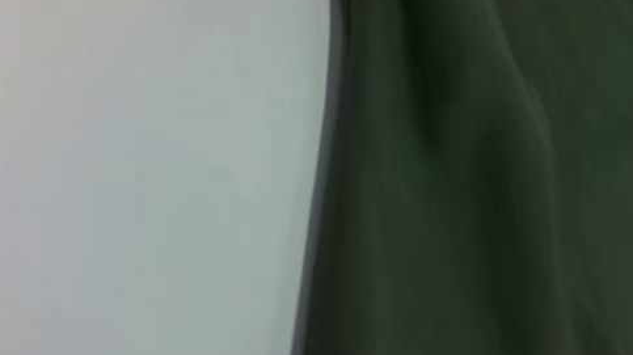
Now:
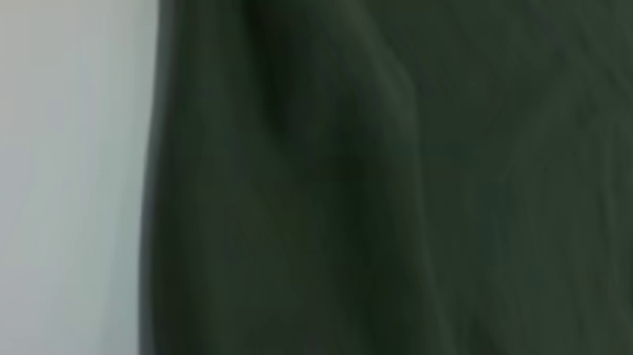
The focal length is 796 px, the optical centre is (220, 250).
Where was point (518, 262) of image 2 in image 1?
[629, 274]
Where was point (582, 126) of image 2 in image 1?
out of view
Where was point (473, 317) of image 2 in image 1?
[590, 321]
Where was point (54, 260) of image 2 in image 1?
[257, 240]
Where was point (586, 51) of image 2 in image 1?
out of view
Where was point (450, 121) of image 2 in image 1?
[571, 140]
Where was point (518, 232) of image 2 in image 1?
[630, 246]
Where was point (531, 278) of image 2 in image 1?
out of view
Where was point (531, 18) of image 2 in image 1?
out of view
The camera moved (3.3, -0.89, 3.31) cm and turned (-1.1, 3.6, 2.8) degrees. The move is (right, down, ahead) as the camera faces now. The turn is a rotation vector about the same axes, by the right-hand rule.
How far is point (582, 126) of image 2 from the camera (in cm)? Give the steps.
Same point in image 1: out of view, so can't triangulate
Depth by eye ≈ 37.5 cm
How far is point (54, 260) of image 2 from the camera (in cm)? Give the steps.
Same point in image 1: (257, 240)
Lens distortion: small
With the camera's turn undone = (257, 240) rotated by (1.1, -3.6, -2.8) degrees = (206, 224)
Parallax in x = 206 - 54 = 152 px
Pixels from centre = 206 - 220 = -14 px
Depth = (focal length * move right - pixels from centre * move ahead) / parallax = (796 * 3.3 - (-14) * 3.31) / 152 = (2626.8 - (-46.34)) / 152 = 2673.14 / 152 = 17.6 cm
